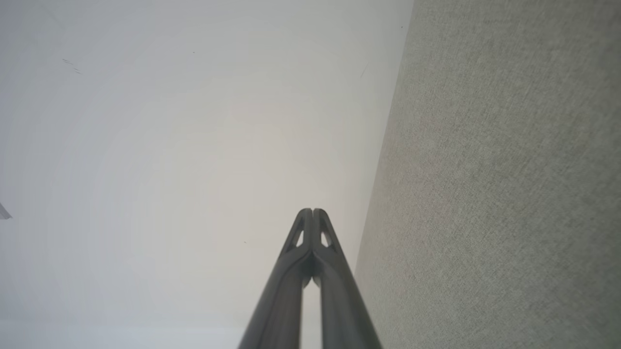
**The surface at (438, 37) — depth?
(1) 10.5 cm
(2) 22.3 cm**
2

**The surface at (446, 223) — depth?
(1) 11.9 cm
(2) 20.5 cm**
2

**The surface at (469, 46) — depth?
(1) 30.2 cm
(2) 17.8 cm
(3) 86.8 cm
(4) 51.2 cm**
2

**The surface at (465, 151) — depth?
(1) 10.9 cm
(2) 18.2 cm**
2

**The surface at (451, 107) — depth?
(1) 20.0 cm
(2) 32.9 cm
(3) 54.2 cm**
1

